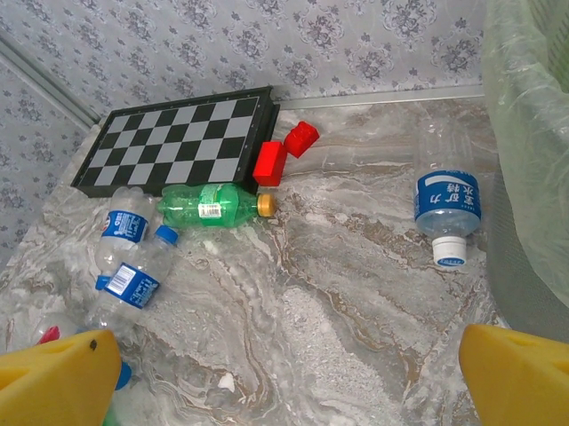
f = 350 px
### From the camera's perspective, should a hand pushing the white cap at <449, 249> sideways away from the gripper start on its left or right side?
left

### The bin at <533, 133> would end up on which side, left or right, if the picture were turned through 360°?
right

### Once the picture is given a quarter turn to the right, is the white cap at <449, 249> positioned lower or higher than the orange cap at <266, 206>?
lower

